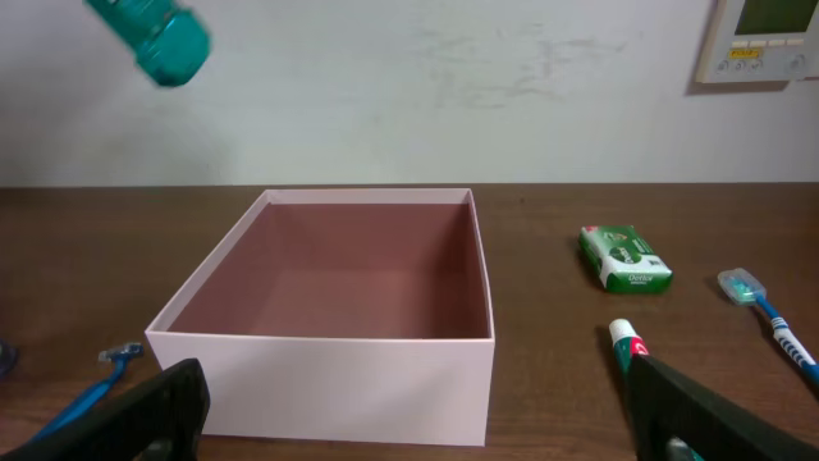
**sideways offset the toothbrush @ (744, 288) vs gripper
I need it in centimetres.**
Right: 30.0cm

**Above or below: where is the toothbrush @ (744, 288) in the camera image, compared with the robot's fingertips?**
Above

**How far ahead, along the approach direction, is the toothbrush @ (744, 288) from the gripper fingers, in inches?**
9.5in

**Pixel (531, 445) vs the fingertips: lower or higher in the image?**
Lower

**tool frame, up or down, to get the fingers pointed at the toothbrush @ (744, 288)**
Down

